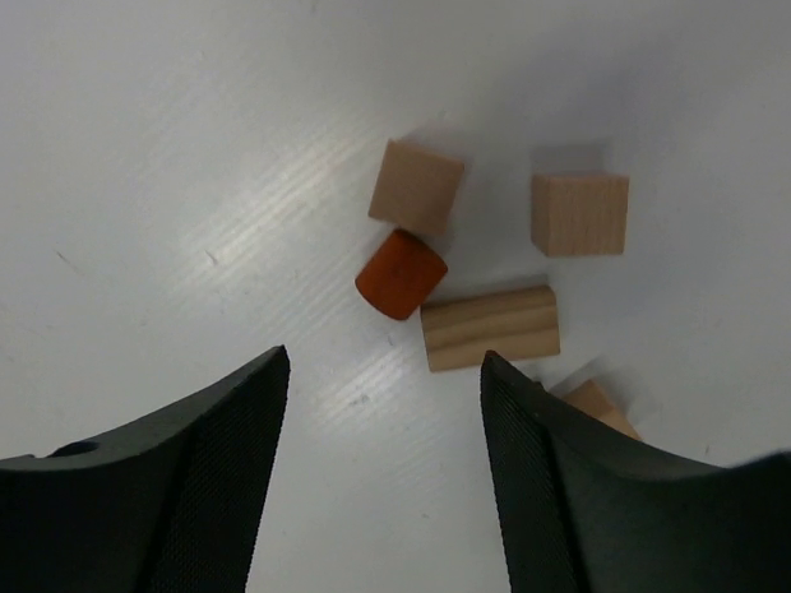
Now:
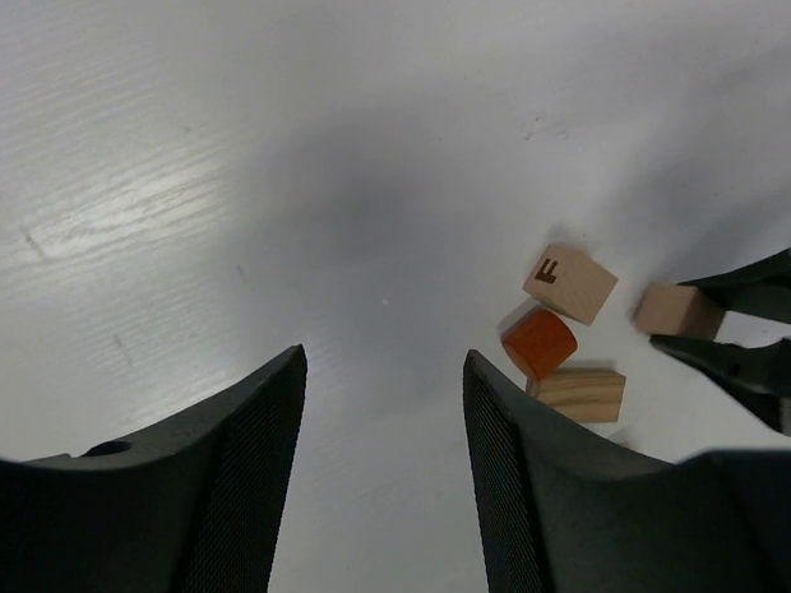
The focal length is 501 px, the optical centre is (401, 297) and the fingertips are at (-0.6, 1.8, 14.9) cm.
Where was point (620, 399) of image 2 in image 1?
[555, 324]
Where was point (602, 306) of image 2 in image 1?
[452, 208]
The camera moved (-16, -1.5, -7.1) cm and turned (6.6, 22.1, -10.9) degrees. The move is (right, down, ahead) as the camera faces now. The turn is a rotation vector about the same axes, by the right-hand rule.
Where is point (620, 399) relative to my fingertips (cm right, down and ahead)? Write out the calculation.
In image 1: (555, 324)
Lens distortion: small
With the camera's turn undone = (555, 324) rotated by (-6.6, -22.1, 10.9) degrees = (346, 391)
Disparity in x = 346 - 620 = -274 px
Pixels from centre = 346 - 401 = -55 px
Depth = (focal length * move right - pixels from centre * move ahead) / disparity = (501 * (-16) - (-55) * (-7.1)) / (-274) = (-8016 - 390.5) / (-274) = -8406.5 / (-274) = 30.7 cm
Right of the camera ≈ 13.6 cm
Down from the camera ≈ 6.3 cm
From the fingertips = (right, down, depth) - fingertips = (13.6, 6.3, 30.7) - (-0.6, 1.8, 14.9) = (14.2, 4.5, 15.8) cm
Between the fingers? no
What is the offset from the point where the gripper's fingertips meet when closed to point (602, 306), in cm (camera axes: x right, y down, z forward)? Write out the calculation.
In image 1: (452, 208)
Lens distortion: small
With the camera's turn undone = (452, 208) rotated by (-6.6, -22.1, 10.9) degrees = (267, 258)
Disparity in x = 267 - 602 = -335 px
Pixels from centre = 267 - 401 = -134 px
Depth = (focal length * move right - pixels from centre * move ahead) / disparity = (501 * (-16) - (-134) * (-7.1)) / (-335) = (-8016 - 951.4) / (-335) = -8967.4 / (-335) = 26.8 cm
Right of the camera = (x - centre x) * depth / focal length = (602 - 401) * 26.8 / 501 = 10.8 cm
Down from the camera = (y - centre y) * depth / focal length = (306 - 297) * 26.8 / 501 = 0.5 cm
From the fingertips = (right, down, depth) - fingertips = (10.8, 0.5, 26.8) - (-0.6, 1.8, 14.9) = (11.4, -1.3, 11.9) cm
Between the fingers? no
